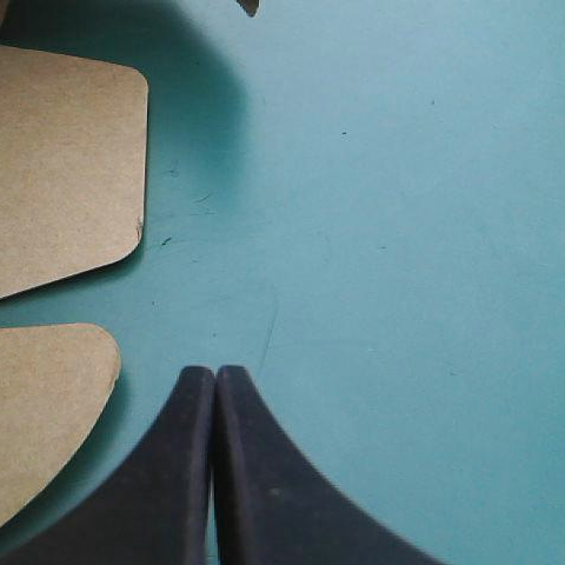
### I want to know how far the teal-green table cover @ (x=397, y=236) is from the camera.
Approximately 10.9 inches.

### Can you see if the teal-green table cover @ (x=397, y=236) is left of the fingertips? Write 1 for yes and 0 for no.
0

